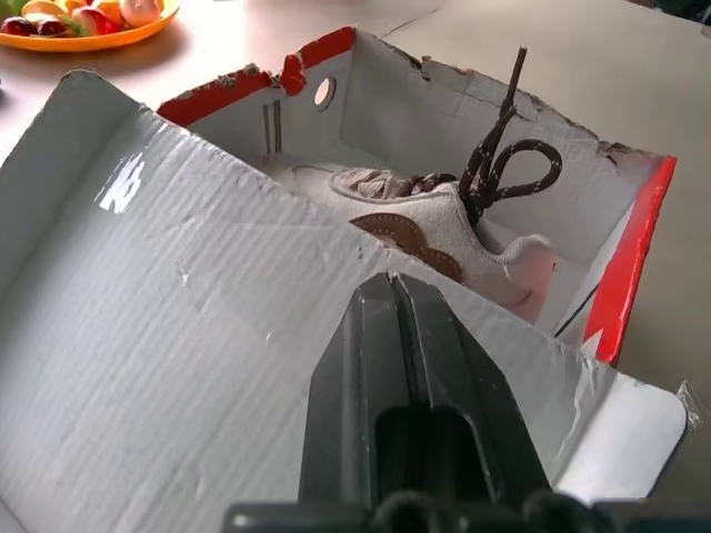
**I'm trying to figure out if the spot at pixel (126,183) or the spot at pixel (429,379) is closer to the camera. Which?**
the spot at pixel (429,379)

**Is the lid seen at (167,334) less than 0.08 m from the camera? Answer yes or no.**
no

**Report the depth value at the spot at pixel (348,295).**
0.110 m

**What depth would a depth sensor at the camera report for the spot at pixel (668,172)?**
0.161 m

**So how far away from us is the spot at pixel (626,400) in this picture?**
0.092 m

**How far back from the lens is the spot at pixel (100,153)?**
0.137 m

